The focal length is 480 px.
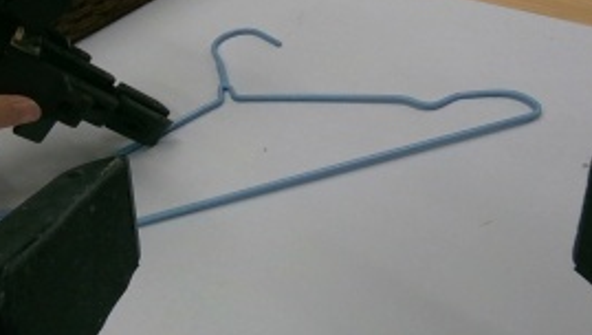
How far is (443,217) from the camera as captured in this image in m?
0.257

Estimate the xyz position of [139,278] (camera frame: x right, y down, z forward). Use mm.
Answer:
(-83, 59, 259)

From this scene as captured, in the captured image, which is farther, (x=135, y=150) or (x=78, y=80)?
(x=135, y=150)

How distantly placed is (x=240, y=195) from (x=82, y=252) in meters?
0.215

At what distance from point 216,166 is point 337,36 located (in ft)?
0.547

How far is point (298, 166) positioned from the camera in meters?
0.300

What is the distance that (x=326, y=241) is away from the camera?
25.8 cm

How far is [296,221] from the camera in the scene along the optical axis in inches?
10.66

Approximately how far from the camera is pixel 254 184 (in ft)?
0.970

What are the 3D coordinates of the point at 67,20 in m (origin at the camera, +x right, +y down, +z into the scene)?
(-0.210, -0.135, 0.439)

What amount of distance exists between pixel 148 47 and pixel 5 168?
15.9cm

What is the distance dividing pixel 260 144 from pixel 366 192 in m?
0.082

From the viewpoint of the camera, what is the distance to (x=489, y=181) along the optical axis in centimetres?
26.9

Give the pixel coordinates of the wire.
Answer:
[375,161]

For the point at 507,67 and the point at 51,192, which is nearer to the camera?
the point at 51,192

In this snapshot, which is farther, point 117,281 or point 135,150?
point 135,150

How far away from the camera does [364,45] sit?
38.6 centimetres

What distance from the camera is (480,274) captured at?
0.231m
